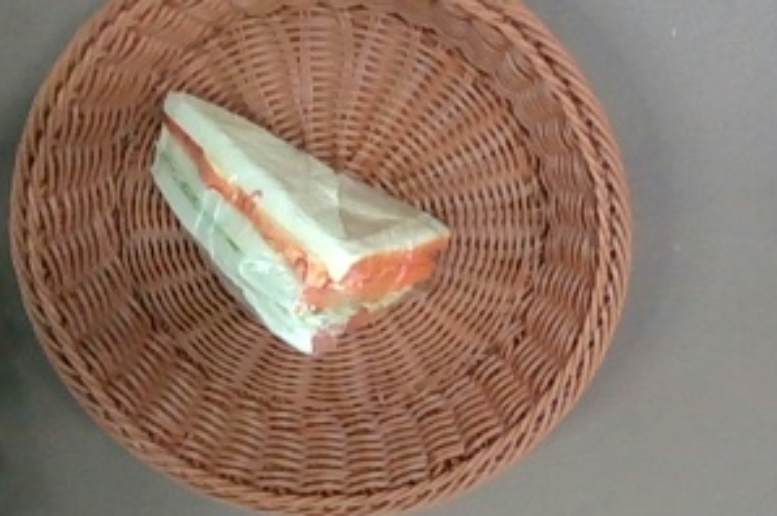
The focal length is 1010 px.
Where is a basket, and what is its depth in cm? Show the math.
Position in the image: (507, 43)
Edges: (9, 222), (629, 222)
Apparent span = 629 - 9 = 620 px
Actual span ≈ 29.2 cm
Distance = focal length · actual span / apparent span = 1010 · 29.2 / 620 = 47.6 cm
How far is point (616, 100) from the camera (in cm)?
51.7
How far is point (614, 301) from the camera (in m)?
0.486
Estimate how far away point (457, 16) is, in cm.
46.4
